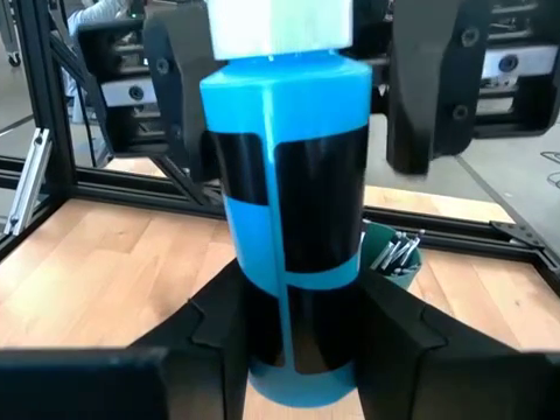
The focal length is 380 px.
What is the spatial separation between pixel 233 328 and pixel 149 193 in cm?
54.8

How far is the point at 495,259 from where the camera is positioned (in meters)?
0.581

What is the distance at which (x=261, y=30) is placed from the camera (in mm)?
66

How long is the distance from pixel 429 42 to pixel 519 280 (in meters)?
0.552

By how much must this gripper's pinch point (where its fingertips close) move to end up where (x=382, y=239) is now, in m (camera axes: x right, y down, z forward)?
(0.093, 0.011, 0.263)

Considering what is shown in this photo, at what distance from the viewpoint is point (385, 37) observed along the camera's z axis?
0.455 ft

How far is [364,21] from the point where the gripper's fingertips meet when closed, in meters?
0.093

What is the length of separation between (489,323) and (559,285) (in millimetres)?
147

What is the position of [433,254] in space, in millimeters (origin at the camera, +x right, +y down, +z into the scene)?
(225, 66, 568)

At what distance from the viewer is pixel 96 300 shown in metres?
0.404

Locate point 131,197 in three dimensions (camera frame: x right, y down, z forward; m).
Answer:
(-0.227, -0.019, 0.566)

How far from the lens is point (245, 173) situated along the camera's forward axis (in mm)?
72

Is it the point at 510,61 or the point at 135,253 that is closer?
the point at 510,61

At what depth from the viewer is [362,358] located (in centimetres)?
8.6

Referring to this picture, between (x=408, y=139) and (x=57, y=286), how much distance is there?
0.446 metres

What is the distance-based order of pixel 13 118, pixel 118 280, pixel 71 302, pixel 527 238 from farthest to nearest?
1. pixel 13 118
2. pixel 527 238
3. pixel 118 280
4. pixel 71 302

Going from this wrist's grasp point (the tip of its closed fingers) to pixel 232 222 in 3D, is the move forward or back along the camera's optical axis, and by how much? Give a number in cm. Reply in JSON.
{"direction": "back", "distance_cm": 2.8}

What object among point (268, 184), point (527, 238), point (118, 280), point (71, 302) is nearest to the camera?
point (268, 184)

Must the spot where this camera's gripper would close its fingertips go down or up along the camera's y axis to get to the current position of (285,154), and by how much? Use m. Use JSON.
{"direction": "up", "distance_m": 0.028}

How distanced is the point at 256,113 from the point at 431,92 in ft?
0.142

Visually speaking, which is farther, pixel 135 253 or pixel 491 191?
pixel 491 191

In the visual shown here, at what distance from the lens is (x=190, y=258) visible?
0.487m

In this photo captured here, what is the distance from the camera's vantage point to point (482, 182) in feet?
10.019

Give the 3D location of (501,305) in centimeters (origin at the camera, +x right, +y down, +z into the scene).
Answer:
(27.9, 12.0, 49.0)

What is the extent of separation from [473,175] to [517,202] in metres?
0.427

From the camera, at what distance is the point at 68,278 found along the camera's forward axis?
0.427m

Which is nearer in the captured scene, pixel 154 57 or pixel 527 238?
pixel 154 57
